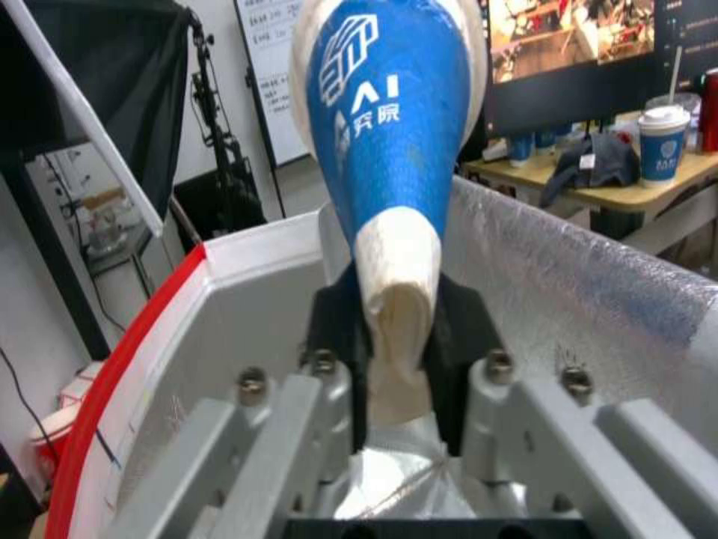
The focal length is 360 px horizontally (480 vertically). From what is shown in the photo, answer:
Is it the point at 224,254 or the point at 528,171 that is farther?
the point at 528,171

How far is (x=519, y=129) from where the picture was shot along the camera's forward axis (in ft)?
3.85

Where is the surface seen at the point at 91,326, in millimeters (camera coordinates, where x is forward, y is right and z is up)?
(1143, -849, -125)

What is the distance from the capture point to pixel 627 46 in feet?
3.38

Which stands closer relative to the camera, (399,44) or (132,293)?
(399,44)

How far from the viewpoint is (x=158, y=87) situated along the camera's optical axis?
1024mm

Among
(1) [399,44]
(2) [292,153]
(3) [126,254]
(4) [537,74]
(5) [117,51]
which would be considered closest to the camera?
(1) [399,44]

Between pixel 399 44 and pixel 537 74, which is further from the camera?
pixel 537 74

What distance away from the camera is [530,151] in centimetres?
126.7

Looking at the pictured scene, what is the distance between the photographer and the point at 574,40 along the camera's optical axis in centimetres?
106.4

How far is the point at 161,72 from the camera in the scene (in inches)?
40.48

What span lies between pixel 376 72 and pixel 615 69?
1269mm

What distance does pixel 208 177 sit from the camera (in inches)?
98.12

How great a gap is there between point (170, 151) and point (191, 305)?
97.2 cm

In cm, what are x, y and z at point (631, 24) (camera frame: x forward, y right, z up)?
(101.2, 77.1, 53.1)

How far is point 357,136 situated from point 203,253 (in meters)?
0.19

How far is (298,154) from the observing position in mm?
2424

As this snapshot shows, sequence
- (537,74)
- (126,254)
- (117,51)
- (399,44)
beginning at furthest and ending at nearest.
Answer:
(126,254), (537,74), (117,51), (399,44)

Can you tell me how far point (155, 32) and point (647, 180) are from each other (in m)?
1.35

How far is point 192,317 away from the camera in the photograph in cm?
23.4

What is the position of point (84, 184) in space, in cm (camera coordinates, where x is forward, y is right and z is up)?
(186.4, -142.2, 34.9)

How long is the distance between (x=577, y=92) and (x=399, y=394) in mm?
1271

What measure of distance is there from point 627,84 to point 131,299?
1.94 m
